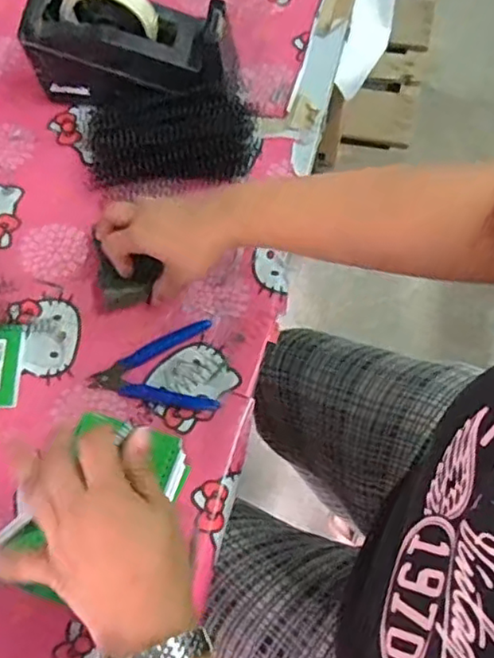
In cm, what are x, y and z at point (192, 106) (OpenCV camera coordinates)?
(-5.4, -22.5, 64.6)

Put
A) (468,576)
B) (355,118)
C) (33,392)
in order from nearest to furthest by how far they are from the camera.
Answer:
(468,576)
(33,392)
(355,118)

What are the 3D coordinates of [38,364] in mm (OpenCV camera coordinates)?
(-195, 34, 590)

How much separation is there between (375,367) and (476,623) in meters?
0.41

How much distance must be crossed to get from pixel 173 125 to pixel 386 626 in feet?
1.71

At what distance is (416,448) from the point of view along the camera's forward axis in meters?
0.56

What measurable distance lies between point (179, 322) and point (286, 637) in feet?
0.96

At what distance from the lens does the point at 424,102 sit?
57.24 inches

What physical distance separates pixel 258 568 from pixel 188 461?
114mm

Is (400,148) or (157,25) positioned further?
(400,148)

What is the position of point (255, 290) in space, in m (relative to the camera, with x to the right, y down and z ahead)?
(0.009, -0.037, 0.609)

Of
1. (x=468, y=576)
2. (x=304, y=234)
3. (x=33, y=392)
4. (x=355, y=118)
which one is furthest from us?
(x=355, y=118)

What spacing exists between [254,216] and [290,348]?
0.27 m

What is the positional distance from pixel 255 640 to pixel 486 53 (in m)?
1.50

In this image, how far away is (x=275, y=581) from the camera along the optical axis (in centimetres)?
53.3

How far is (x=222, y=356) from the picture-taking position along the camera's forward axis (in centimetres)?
58.0

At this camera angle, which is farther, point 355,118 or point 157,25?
point 355,118

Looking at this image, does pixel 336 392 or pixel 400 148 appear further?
pixel 400 148

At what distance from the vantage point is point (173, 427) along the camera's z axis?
0.57m

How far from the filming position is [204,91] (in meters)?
0.64

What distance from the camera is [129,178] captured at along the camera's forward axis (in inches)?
25.64

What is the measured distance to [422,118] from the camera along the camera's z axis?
1.43 metres

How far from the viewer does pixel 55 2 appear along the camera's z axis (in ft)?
2.06
